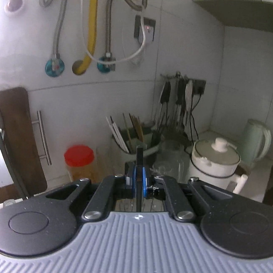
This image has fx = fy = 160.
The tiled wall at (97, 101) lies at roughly 490 mm from the camera.
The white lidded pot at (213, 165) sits 422 mm from the camera.
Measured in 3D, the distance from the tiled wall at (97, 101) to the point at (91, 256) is 489 mm.
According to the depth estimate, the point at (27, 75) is 321 mm from the camera.
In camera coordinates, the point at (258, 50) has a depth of 654 mm.
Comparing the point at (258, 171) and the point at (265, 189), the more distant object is the point at (258, 171).
